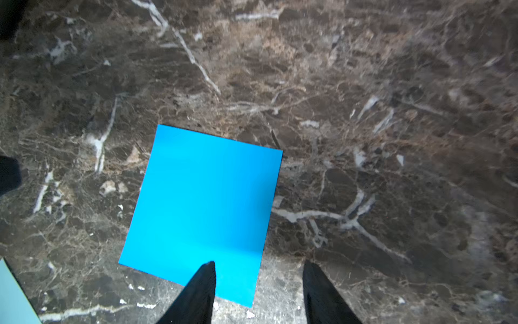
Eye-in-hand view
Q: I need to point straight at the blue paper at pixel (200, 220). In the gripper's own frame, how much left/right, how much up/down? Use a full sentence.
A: It's 50 mm to the left and 22 mm down in the gripper's frame.
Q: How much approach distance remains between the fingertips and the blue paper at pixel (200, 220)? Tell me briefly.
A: 58 mm along the approach axis.
